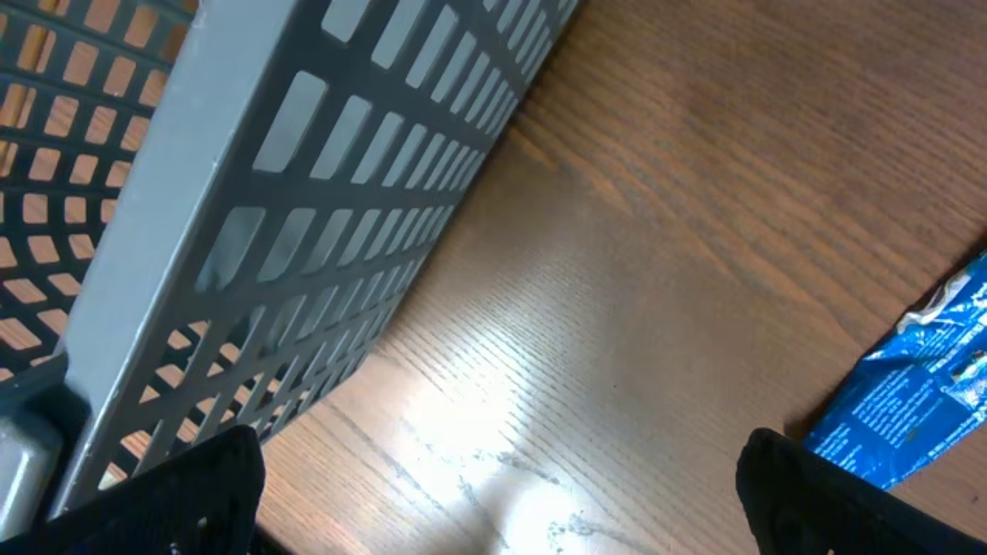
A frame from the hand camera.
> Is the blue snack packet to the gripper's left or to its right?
right
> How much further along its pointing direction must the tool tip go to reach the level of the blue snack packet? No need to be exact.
146 millimetres
